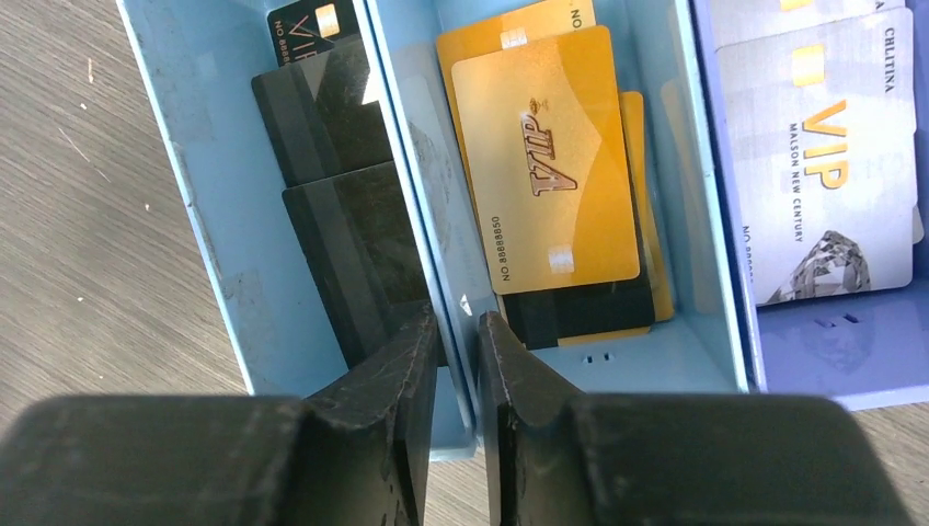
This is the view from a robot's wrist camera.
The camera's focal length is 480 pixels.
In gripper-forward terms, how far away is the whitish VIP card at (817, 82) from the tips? 59 millimetres
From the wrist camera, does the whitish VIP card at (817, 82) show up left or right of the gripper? Right
